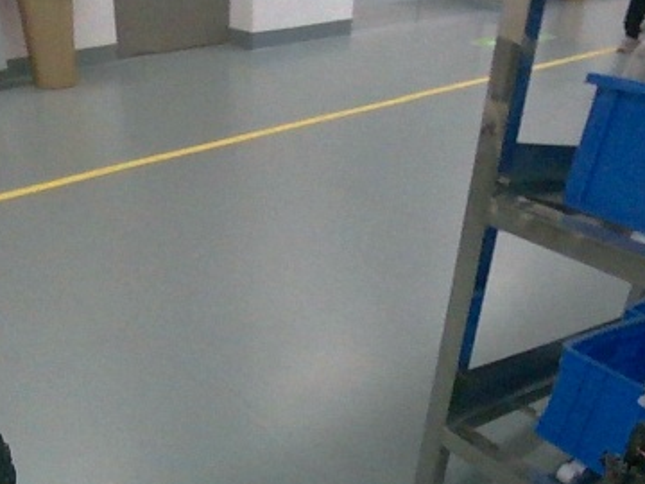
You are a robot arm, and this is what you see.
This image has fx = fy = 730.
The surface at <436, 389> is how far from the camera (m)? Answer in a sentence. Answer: The camera is separated from the surface at <436, 389> by 1.193 m.
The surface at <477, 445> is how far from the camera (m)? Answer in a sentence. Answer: The camera is separated from the surface at <477, 445> by 1.174 m.
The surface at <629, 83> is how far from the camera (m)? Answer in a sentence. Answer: The camera is separated from the surface at <629, 83> by 0.939 m.
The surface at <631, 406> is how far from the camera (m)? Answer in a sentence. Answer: The camera is separated from the surface at <631, 406> by 1.090 m.
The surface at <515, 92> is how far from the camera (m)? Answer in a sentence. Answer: The camera is separated from the surface at <515, 92> by 0.967 m.
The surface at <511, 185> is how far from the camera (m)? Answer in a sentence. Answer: The camera is separated from the surface at <511, 185> by 1.048 m.
